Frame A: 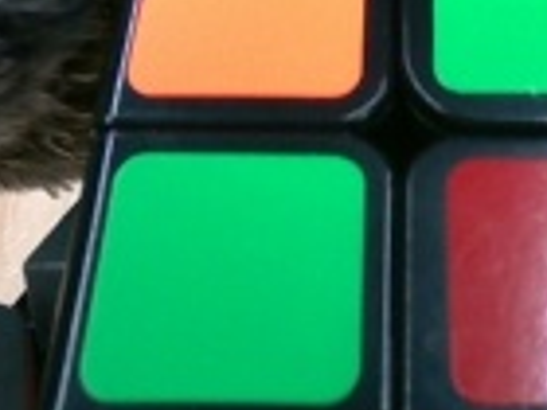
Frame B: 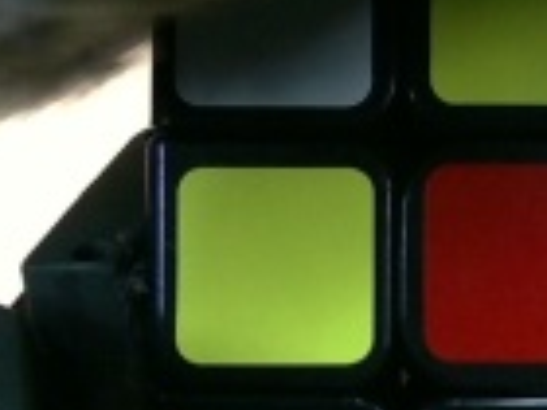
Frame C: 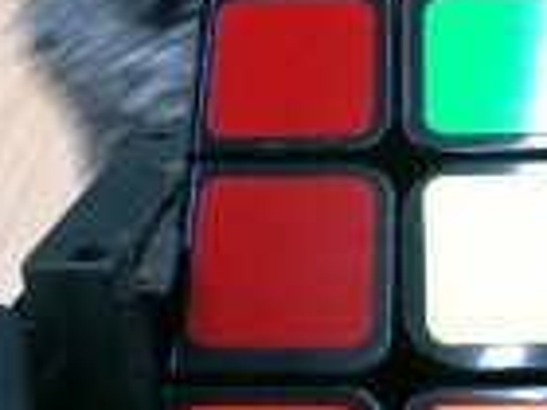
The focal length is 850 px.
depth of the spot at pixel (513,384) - 7.2 cm.
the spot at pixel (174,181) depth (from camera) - 8.9 cm.
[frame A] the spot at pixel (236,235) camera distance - 6.5 cm.
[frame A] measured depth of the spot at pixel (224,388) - 6.1 cm.
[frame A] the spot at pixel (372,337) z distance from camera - 6.0 cm.
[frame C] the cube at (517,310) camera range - 7.4 cm.
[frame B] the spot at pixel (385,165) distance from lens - 7.0 cm.
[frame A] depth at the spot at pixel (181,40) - 7.3 cm.
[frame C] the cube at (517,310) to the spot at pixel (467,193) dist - 1.2 cm.
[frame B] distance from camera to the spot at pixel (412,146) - 6.9 cm.
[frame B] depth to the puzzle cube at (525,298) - 6.8 cm.
